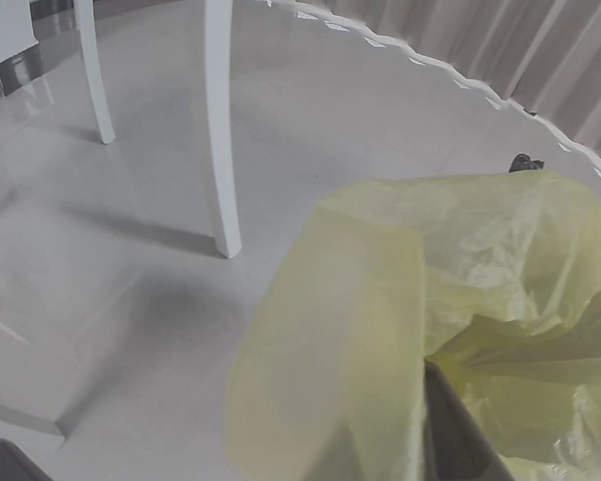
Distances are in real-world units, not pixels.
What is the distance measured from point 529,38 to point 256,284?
1.237 m

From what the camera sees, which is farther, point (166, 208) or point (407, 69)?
point (407, 69)

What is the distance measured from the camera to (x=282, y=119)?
65.6 centimetres

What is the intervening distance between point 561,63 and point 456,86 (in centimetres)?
45.3

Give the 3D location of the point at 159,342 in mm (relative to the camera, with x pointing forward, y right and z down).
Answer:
(365, -179, 125)

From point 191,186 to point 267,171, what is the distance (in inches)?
5.40

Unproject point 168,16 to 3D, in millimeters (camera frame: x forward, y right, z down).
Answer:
(1019, -607, -868)

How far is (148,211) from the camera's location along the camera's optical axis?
47.6 centimetres

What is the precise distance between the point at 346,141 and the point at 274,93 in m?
0.249

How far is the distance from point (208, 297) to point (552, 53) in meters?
1.352

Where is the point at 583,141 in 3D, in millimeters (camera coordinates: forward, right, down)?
(814, 1163, -413)

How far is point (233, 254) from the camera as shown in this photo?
0.438 m

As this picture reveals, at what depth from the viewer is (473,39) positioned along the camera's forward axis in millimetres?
877

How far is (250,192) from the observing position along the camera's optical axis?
51.8 centimetres

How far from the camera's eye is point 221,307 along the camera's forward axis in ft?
1.310

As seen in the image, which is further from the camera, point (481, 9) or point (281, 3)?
point (281, 3)

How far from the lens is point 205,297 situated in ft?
1.333

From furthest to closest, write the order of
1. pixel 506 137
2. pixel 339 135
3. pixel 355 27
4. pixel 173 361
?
pixel 355 27
pixel 506 137
pixel 339 135
pixel 173 361

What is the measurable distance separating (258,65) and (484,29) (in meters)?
0.871

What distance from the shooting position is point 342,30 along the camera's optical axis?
114.0 centimetres

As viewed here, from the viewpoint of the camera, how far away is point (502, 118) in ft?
2.815

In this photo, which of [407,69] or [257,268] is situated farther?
[407,69]

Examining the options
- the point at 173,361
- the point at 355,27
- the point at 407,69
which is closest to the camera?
the point at 173,361
